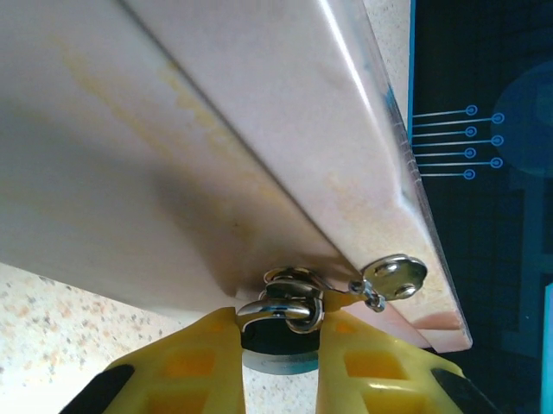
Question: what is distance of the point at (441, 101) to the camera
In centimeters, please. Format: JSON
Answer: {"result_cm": 60.1}

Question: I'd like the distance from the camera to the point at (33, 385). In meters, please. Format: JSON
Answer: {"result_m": 0.133}

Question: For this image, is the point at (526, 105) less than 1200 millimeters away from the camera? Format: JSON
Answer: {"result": true}

